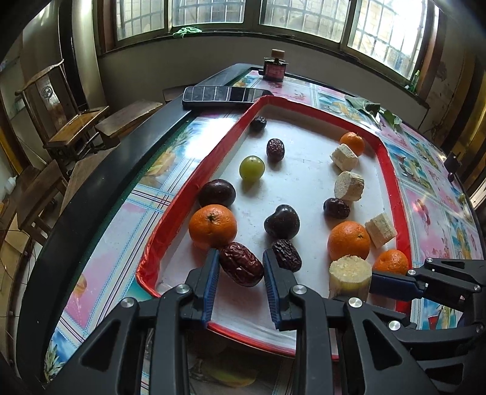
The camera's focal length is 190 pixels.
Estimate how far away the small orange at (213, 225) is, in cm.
13.1
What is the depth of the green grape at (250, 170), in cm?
17.6
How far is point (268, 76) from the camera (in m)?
0.399
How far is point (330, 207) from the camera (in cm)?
15.4
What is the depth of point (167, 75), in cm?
107.7
